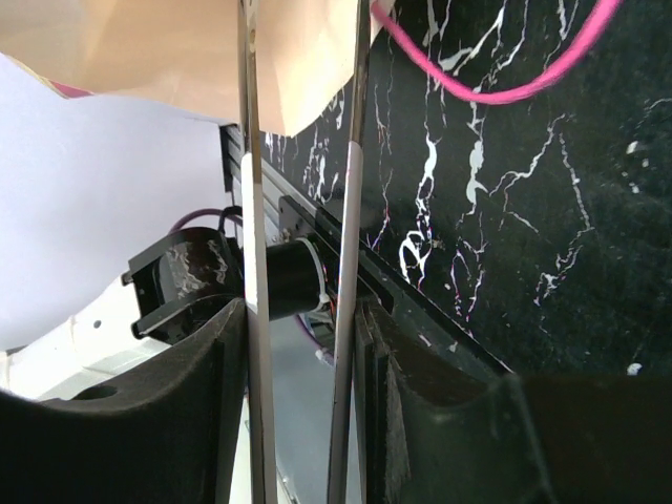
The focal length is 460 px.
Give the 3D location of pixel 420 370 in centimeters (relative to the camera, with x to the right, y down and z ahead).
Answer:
(1.6, 2.2, 8.6)

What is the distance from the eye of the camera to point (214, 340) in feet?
0.34

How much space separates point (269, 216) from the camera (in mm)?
517

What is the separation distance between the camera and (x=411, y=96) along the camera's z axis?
9.64 inches

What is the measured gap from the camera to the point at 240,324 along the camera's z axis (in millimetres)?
122

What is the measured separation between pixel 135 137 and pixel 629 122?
555 millimetres

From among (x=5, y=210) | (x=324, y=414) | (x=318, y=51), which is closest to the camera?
(x=318, y=51)

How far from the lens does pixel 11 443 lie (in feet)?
0.12

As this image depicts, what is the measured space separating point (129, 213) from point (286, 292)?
0.36 m

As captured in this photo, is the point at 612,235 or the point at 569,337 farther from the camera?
the point at 569,337

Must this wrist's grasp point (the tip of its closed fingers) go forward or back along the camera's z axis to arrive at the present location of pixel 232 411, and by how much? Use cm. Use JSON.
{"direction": "back", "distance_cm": 3.9}

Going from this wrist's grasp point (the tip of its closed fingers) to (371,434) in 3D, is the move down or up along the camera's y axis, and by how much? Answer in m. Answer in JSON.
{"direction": "down", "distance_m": 0.021}

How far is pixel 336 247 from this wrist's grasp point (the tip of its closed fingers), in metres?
0.22

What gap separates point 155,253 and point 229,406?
25.2cm

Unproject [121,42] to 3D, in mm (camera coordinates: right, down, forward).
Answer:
(-95, -93, 200)

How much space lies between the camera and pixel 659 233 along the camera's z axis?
14.4 cm

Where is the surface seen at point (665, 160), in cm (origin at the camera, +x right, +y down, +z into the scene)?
(10.0, -2.8, 13.9)

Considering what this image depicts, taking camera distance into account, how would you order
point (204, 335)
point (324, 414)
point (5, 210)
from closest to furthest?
1. point (204, 335)
2. point (324, 414)
3. point (5, 210)

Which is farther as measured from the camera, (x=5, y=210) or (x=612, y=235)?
(x=5, y=210)

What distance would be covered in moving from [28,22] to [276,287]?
0.22 metres

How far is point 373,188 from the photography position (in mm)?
298

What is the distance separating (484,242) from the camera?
21.6 cm

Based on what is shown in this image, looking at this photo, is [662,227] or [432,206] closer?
[662,227]

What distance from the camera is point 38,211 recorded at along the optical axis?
1.817 ft

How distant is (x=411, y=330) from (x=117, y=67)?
0.720 ft

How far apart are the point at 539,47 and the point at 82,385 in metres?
0.36

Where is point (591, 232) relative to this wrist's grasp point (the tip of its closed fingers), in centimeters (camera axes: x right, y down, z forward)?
(10.3, -2.6, 1.6)
